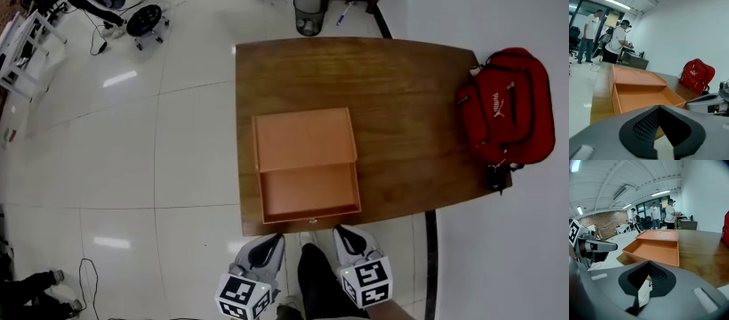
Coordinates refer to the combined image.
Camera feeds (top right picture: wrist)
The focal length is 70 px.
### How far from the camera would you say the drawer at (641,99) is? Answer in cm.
~26.6 centimeters.

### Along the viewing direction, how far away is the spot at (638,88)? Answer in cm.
~25.8 centimeters.

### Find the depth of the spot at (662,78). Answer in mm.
~358 millimeters.

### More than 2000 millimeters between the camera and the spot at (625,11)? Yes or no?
Yes.

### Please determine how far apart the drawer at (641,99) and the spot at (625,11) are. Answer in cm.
~435.7 centimeters.

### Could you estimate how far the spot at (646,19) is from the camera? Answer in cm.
~212.9 centimeters.

